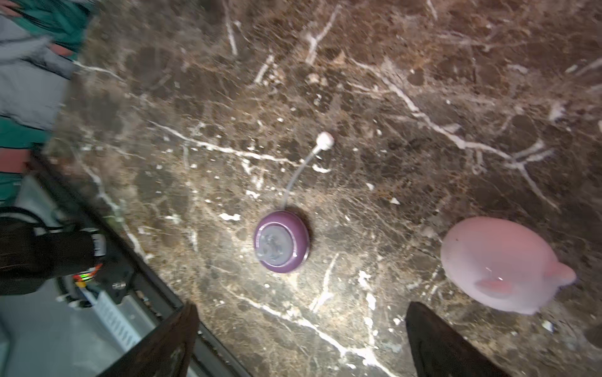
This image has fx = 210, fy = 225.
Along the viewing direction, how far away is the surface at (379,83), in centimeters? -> 22.7 cm from the camera.
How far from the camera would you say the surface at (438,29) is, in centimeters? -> It's about 21.1 cm away.
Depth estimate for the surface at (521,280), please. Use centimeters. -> Depth: 14.2 cm.
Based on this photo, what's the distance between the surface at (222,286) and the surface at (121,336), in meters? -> It comes to 0.206 m.
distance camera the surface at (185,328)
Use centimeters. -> Around 8.6 cm.
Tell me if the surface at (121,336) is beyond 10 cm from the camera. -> yes
